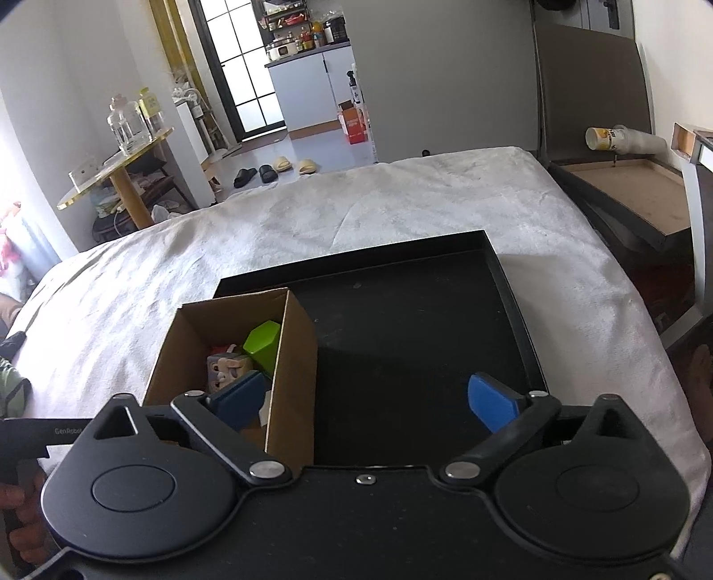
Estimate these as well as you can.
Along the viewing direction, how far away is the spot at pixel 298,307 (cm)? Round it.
34 cm

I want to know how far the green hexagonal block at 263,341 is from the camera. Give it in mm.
335 mm

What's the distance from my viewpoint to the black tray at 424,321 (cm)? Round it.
39 cm

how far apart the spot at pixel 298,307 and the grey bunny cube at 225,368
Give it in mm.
103 mm

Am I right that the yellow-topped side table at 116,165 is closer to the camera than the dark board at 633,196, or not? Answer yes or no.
no

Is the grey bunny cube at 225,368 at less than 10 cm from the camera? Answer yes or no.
no

